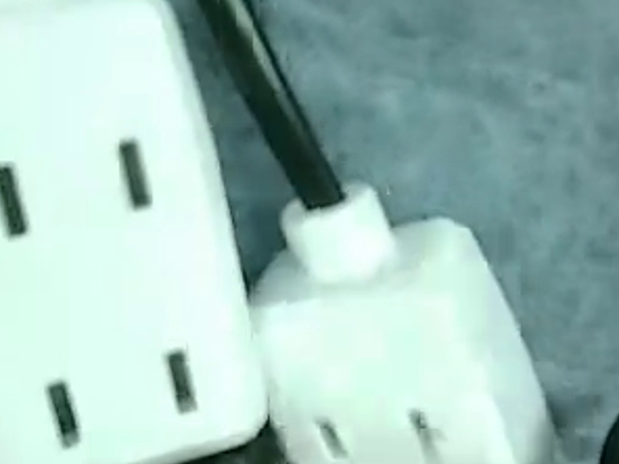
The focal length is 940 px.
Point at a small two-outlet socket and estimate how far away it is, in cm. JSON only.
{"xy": [415, 385], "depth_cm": 10.8}
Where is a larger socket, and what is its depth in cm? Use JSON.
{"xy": [67, 251], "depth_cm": 9.6}
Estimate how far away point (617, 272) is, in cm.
12.0
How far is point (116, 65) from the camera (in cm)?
9.4
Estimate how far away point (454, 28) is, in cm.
10.7
